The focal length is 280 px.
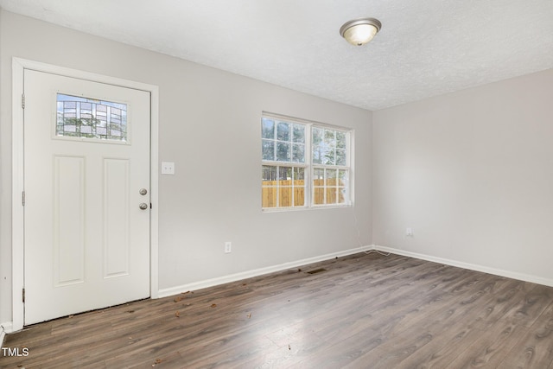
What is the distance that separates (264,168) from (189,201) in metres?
1.13

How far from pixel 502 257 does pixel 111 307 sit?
452cm

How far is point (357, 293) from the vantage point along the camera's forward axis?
9.68 feet

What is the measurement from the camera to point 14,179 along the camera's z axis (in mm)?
2178

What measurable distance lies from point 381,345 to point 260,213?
201 cm

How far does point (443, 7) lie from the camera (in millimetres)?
2092

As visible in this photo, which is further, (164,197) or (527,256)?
(527,256)

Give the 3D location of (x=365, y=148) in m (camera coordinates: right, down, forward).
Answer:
(1.58, -0.64, 4.91)

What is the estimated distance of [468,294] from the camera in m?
2.94

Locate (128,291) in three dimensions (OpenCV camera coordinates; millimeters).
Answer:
(-1426, 1031, 2680)

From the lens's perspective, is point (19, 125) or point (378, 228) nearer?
point (19, 125)

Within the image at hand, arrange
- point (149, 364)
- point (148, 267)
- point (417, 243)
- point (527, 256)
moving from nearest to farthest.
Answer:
point (149, 364)
point (148, 267)
point (527, 256)
point (417, 243)

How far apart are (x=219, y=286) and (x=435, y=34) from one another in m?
3.29

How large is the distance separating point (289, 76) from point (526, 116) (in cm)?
292

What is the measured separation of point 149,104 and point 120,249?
144 cm

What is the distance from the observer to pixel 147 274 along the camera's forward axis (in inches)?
109

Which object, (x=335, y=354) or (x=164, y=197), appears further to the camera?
(x=164, y=197)

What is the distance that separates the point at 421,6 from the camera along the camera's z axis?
208 cm

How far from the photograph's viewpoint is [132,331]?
7.14 feet

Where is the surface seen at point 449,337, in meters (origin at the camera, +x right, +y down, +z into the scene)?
(1.31, 1.15, 2.10)

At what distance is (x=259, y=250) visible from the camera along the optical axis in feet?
11.7

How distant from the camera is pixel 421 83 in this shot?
12.0 ft

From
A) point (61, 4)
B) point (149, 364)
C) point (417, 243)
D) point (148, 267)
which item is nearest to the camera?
point (149, 364)
